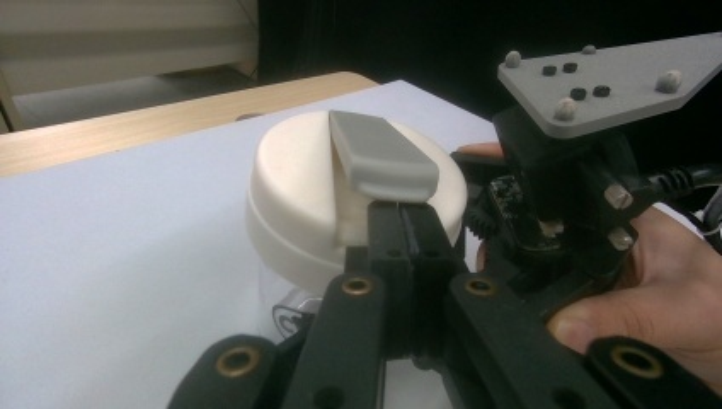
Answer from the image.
Prompt: Can you tell how far the wide cream lid at <298, 181> is from the camera, in cm?
Response: 9.8 cm.

Prompt: depth of pixel <571, 317>
Use cm.
Response: 9.4 cm.

Prompt: how far away is pixel <103, 40> from the camera in this shot
Use cm.
Response: 120.7 cm.

Prompt: Tell me the distance from the camera to pixel <288, 31>. Use cm.
Response: 141.3 cm.

Prompt: So how far is the wide cream lid at <298, 181> from pixel <41, 196>, in cm?
Response: 24.6 cm.

Prompt: Who's closer to the camera, pixel <474, 118> or pixel <370, 292>?
Response: Pixel <370, 292>.

